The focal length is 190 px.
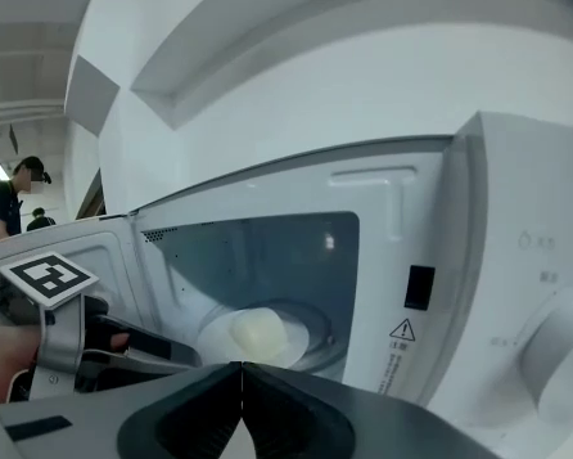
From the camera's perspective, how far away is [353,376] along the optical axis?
0.105 meters

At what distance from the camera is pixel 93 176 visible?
3.164ft

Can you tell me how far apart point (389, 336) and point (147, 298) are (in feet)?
0.987

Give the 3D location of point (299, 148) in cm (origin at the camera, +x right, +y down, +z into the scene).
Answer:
(3.1, -16.9, 40.7)

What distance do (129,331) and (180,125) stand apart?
69.5 cm

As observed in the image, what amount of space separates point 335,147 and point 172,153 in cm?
69.4

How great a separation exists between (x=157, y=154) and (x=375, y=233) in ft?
2.313

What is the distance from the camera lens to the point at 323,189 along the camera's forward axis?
0.103m

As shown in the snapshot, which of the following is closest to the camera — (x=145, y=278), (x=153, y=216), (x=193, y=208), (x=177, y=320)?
(x=193, y=208)

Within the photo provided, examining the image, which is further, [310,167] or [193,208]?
[193,208]

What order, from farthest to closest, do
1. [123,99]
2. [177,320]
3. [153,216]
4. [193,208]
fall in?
[123,99] → [177,320] → [153,216] → [193,208]

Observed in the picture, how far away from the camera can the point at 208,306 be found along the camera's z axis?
1.101 ft

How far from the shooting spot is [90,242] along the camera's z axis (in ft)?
0.558

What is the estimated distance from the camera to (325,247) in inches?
14.30

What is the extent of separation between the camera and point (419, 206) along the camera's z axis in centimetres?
8.1

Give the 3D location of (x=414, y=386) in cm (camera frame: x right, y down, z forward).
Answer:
(8.0, 8.5, 8.4)

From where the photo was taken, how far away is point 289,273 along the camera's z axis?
40.5cm

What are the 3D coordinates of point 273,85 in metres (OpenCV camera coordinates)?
(-0.019, -0.333, 0.412)

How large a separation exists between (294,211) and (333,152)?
0.121ft

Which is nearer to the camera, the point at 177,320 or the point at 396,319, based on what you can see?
the point at 396,319

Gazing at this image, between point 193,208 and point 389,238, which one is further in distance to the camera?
point 193,208

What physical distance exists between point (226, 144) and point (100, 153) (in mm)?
674

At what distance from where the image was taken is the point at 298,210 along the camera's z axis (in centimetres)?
11.1
